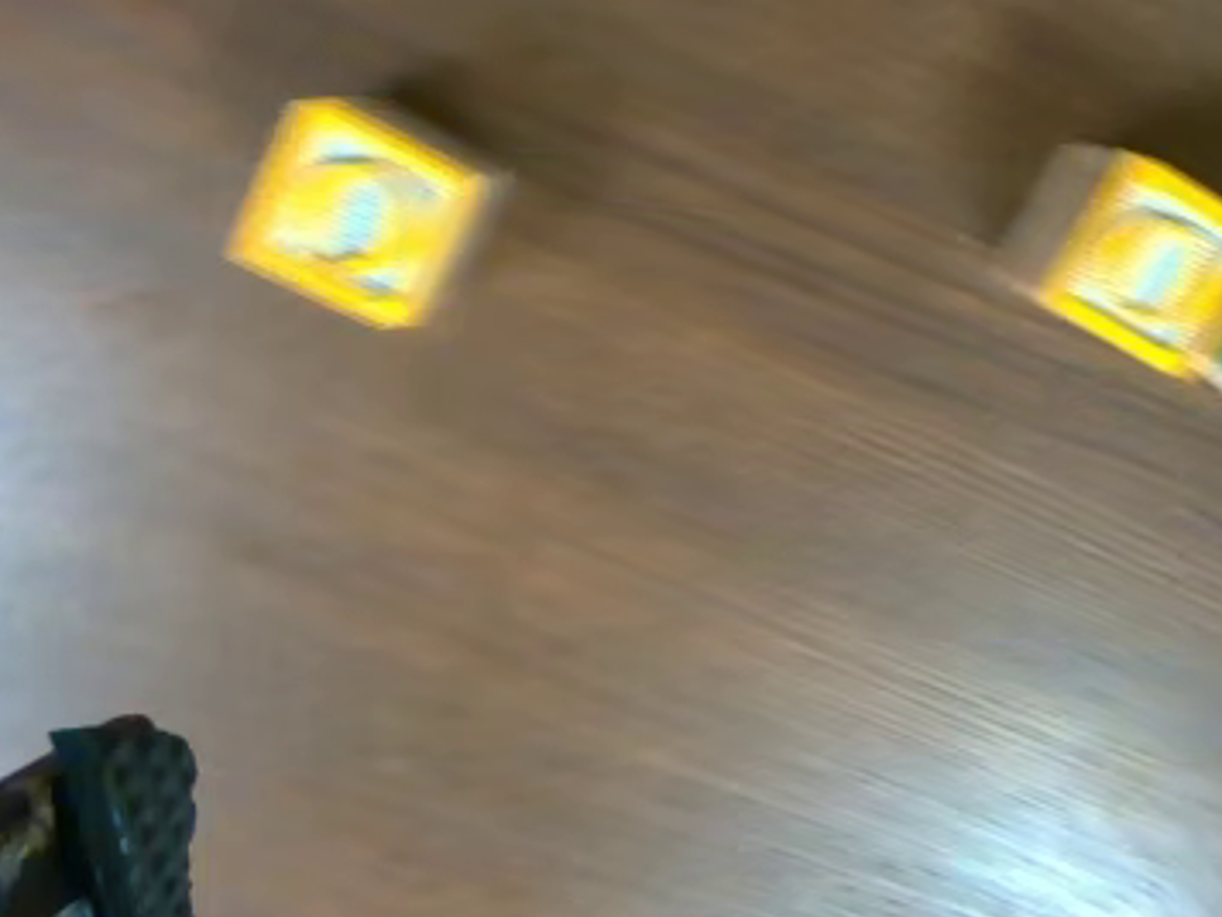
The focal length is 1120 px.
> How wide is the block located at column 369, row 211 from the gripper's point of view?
3.5 cm
